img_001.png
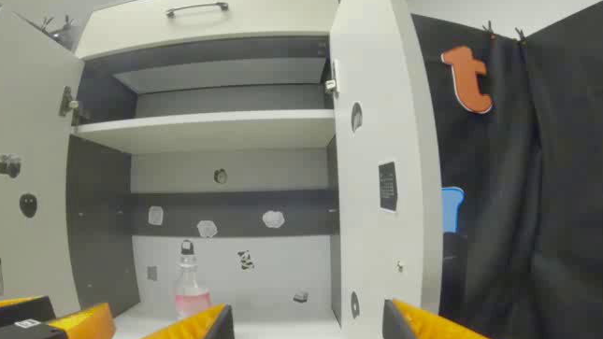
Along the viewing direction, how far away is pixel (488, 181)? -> 0.791 m
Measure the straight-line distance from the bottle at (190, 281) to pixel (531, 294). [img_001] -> 1.065 m
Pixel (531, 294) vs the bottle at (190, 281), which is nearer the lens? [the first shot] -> the bottle at (190, 281)
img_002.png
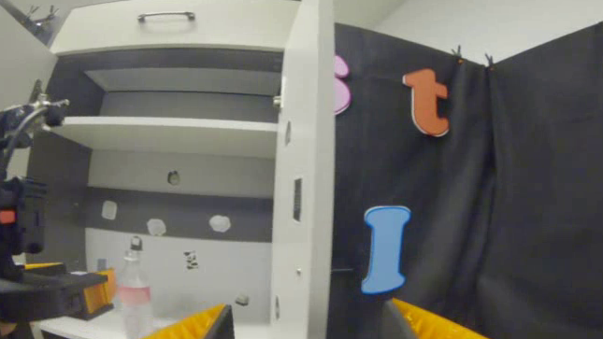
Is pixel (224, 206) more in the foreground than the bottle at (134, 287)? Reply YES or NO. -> NO
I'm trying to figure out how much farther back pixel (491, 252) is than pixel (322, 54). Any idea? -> 0.588 m
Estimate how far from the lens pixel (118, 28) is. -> 0.436 m
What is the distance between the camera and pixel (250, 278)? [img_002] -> 0.723 m
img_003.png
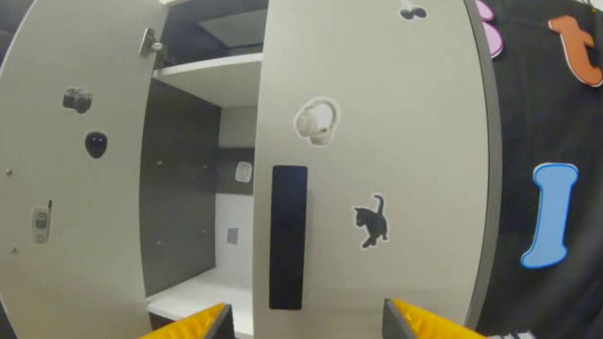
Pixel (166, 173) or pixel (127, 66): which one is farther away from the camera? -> pixel (166, 173)
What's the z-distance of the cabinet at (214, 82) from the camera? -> 0.501 m
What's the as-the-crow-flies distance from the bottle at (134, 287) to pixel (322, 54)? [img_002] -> 0.503 m
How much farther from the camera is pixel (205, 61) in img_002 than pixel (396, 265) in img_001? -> 0.305 m
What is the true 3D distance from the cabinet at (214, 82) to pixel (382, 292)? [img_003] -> 0.461 m
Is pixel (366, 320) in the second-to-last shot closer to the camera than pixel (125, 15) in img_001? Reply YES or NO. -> NO
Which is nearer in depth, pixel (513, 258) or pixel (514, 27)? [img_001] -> pixel (513, 258)
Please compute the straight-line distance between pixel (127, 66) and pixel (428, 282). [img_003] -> 0.518 m
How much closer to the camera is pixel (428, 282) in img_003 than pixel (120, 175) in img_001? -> 0.310 m
